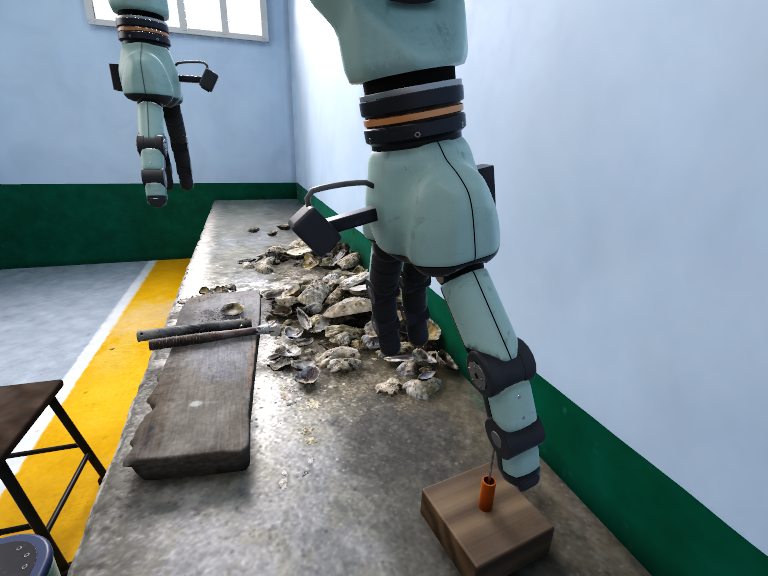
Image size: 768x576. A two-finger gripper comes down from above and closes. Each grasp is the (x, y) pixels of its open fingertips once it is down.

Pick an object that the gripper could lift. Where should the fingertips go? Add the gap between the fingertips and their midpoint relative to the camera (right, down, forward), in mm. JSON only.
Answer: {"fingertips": [[289, 381], [324, 375]], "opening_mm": 68, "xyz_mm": [-149, 175, 780]}

